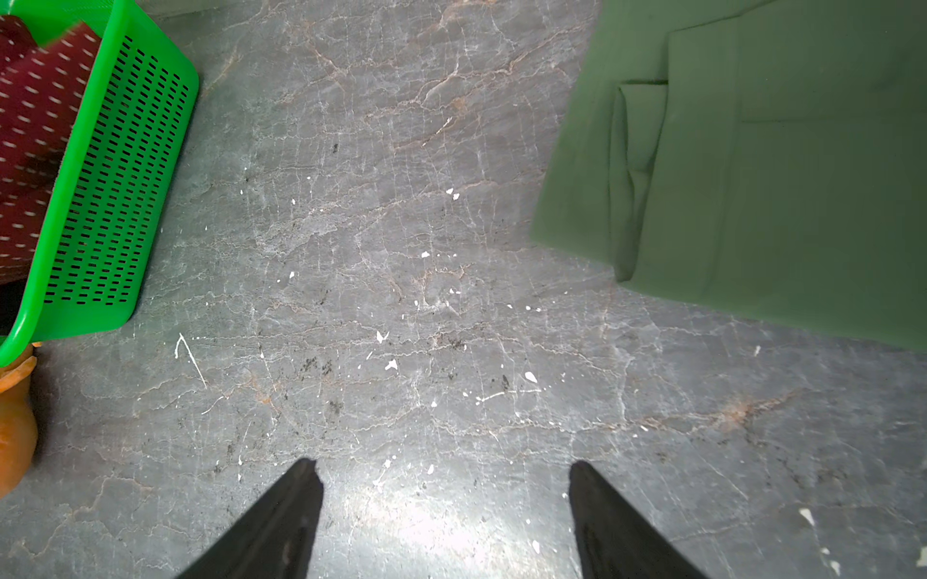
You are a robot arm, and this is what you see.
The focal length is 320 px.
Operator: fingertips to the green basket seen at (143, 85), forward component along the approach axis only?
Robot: 12 inches forward.
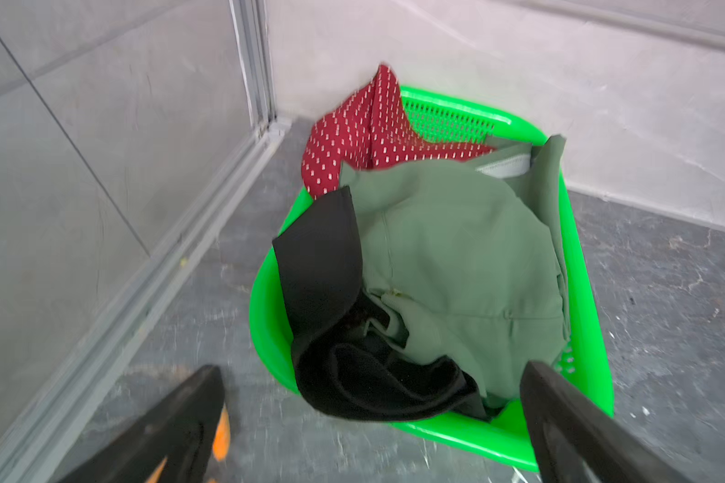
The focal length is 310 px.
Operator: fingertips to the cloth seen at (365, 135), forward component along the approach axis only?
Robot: 12 inches forward.
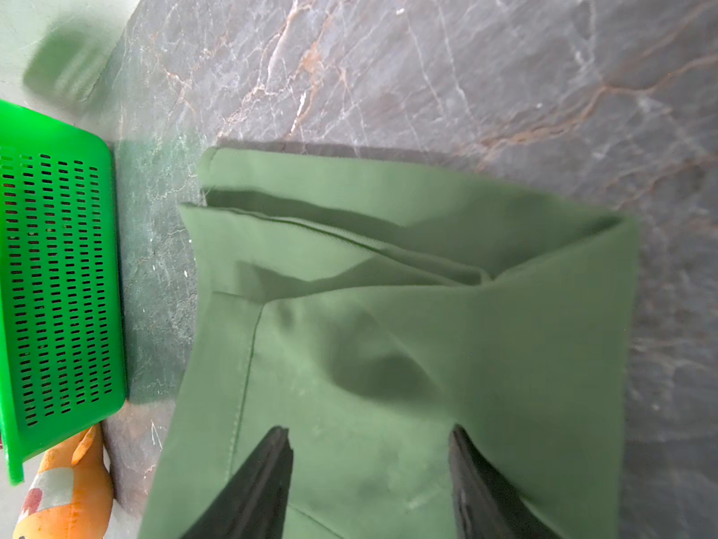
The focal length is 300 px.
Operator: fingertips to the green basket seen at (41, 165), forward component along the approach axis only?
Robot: 9 inches forward.
